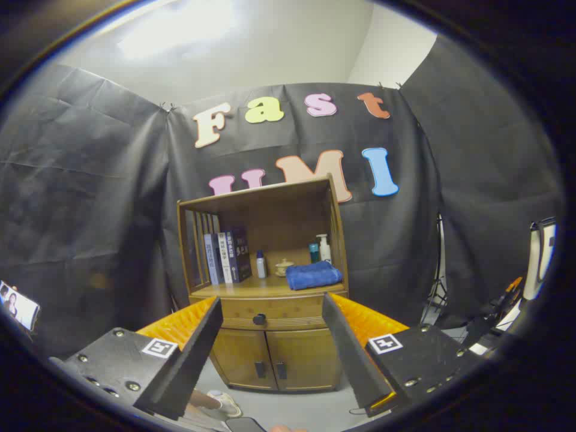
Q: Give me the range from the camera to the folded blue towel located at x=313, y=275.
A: 60 centimeters
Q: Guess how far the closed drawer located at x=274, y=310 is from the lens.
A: 53 centimeters
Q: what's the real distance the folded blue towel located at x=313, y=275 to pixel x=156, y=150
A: 114 centimeters
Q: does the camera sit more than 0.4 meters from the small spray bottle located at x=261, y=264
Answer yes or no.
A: yes
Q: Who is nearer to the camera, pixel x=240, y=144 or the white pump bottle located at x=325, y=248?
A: the white pump bottle located at x=325, y=248
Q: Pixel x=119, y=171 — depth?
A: 65 centimeters
